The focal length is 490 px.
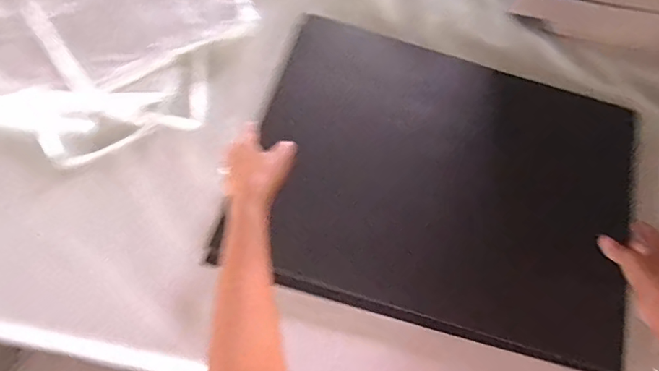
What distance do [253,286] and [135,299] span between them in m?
0.217

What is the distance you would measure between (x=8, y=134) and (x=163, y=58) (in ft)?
0.668

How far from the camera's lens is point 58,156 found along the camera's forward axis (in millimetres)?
606

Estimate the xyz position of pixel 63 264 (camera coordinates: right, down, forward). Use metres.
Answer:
(-0.299, 0.089, 0.561)

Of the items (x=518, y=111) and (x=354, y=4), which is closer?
(x=518, y=111)

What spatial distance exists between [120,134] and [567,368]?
1.973 ft

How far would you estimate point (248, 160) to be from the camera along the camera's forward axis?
52.5cm

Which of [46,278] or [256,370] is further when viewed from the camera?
[46,278]

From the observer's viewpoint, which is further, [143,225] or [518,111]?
[518,111]

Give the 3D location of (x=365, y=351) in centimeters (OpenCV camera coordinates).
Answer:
(4.2, 18.7, 54.2)

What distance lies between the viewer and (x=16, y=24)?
2.090 feet

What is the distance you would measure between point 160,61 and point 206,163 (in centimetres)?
15.4

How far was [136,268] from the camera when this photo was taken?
0.571 meters

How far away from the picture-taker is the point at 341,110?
66.9 centimetres

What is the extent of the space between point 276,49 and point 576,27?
443 mm

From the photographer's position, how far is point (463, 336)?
0.546 meters

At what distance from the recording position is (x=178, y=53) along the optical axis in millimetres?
664

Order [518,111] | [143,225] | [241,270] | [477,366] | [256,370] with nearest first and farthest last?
[256,370] → [241,270] → [477,366] → [143,225] → [518,111]

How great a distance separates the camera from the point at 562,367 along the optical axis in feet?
1.742

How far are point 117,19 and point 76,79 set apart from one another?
96 mm

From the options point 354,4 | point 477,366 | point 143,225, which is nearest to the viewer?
point 477,366

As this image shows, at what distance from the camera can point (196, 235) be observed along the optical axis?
592 millimetres

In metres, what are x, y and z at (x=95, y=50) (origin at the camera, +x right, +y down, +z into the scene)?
(-0.295, -0.169, 0.640)
